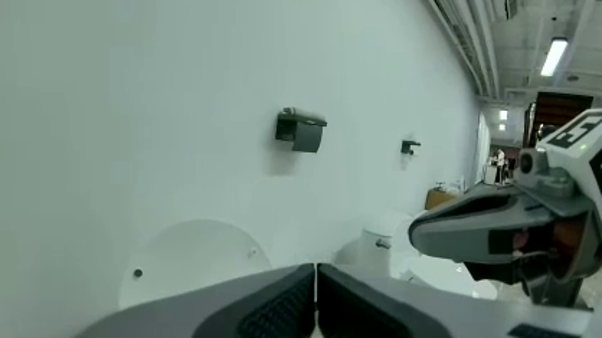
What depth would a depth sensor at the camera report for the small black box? 0.764 metres
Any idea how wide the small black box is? 0.183 metres
